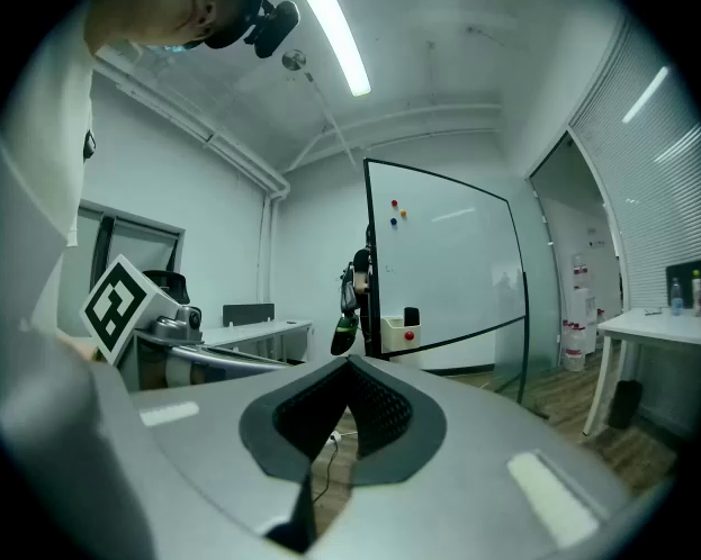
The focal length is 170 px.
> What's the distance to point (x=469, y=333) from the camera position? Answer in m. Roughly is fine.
0.74 metres from the camera.
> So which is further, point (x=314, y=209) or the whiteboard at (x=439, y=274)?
Point (x=314, y=209).
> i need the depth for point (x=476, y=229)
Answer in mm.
Estimated at 839 millimetres.
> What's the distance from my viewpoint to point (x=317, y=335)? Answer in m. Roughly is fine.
The depth is 2.29 metres.
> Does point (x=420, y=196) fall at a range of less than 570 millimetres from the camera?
No
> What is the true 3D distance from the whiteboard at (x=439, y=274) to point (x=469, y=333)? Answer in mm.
Best guess: 356 millimetres.
